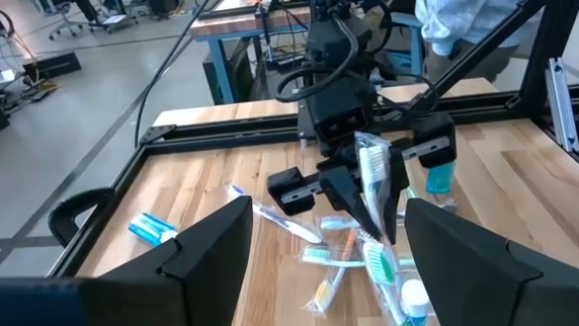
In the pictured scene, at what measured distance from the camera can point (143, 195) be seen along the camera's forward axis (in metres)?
0.561

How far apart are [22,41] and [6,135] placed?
71.36 inches

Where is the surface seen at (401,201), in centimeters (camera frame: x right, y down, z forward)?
(16.0, 5.6, 46.3)

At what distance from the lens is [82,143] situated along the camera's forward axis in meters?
2.484

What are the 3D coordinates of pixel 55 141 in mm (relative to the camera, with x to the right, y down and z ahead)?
(-1806, -168, 2574)

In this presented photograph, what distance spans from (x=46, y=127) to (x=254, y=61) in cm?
185.1

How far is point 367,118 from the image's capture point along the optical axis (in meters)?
0.303

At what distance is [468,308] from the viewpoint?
0.073 m

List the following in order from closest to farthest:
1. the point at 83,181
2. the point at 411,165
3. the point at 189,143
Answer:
the point at 411,165
the point at 189,143
the point at 83,181

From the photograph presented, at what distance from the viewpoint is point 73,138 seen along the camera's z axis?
258.0 centimetres

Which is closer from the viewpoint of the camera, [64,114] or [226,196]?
[226,196]

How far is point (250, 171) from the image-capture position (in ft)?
1.882

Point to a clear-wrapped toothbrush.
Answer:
(374, 173)

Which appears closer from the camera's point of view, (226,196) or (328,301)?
(328,301)

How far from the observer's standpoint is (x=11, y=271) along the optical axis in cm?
157.7

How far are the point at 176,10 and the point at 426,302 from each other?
19.221 ft

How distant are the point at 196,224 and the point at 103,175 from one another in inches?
91.73

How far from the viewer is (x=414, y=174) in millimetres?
508
